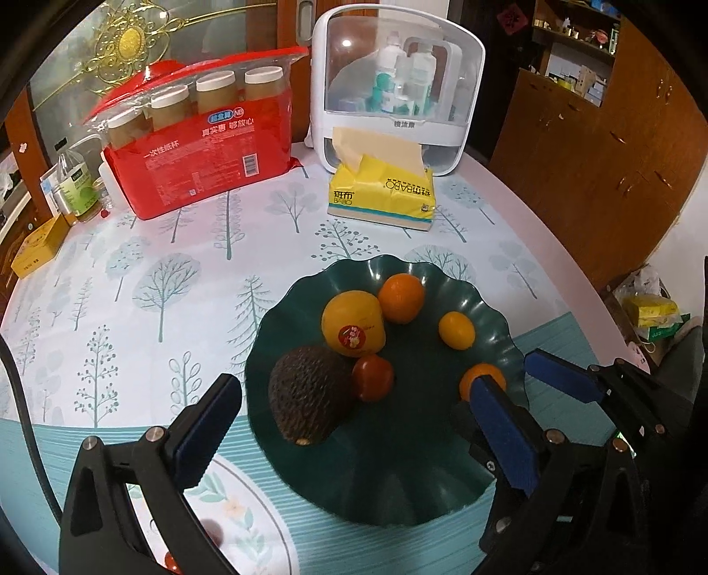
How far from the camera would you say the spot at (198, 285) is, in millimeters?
It's 268 millimeters away.
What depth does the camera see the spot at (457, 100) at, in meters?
Approximately 0.32 meters.
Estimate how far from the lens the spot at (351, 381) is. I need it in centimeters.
About 19 centimeters from the camera.
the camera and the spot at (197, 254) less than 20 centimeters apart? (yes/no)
No.
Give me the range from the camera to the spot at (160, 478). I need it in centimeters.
5 centimeters or so.
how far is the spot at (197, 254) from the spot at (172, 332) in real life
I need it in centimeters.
That's roughly 11 centimeters.
